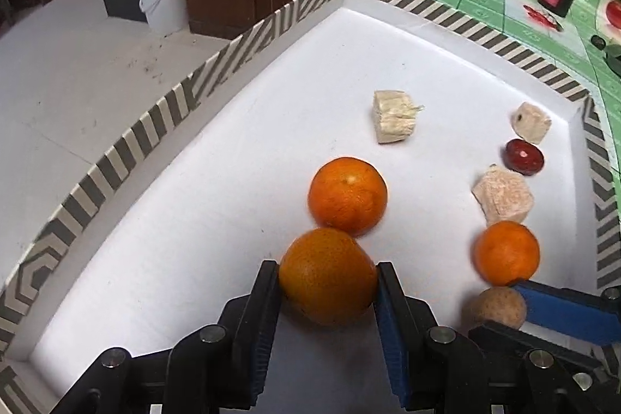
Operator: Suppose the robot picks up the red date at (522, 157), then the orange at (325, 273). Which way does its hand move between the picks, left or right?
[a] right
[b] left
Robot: b
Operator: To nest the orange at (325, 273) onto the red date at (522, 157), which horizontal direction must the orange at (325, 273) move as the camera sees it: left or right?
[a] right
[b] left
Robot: a
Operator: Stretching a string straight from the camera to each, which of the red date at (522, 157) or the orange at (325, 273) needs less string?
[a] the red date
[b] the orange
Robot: b
